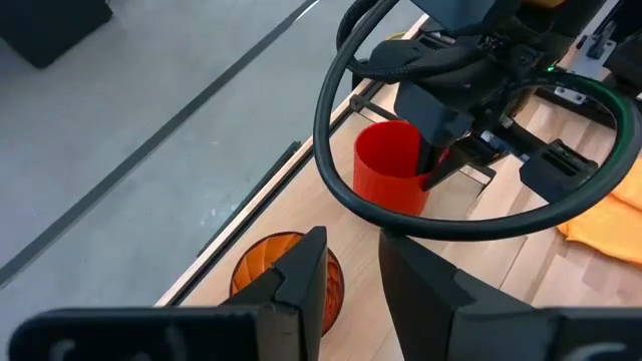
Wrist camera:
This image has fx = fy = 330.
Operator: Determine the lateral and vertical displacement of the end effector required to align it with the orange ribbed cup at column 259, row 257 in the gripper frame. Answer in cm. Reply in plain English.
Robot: Shift 6.4 centimetres to the left and 9.4 centimetres down.
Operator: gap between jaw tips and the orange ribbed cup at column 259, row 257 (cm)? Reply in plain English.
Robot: roughly 17.7 centimetres
